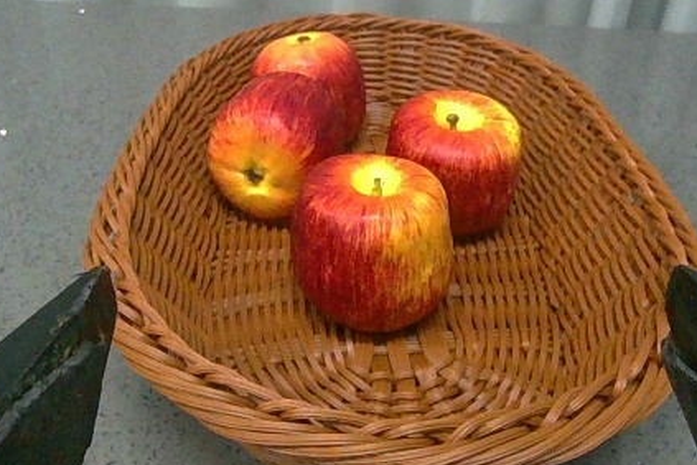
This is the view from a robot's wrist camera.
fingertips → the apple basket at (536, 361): 191 millimetres.
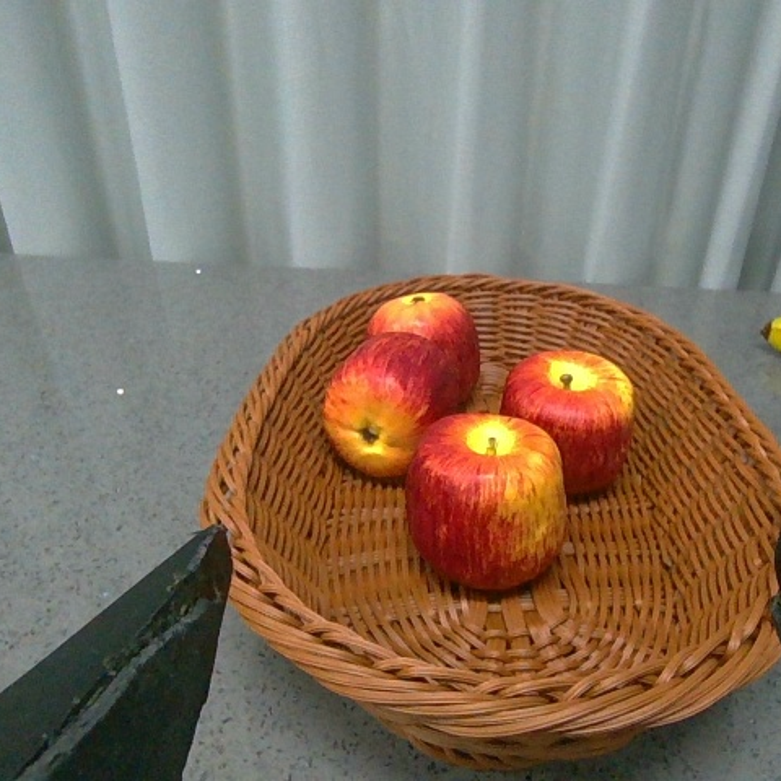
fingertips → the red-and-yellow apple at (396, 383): 211 millimetres.
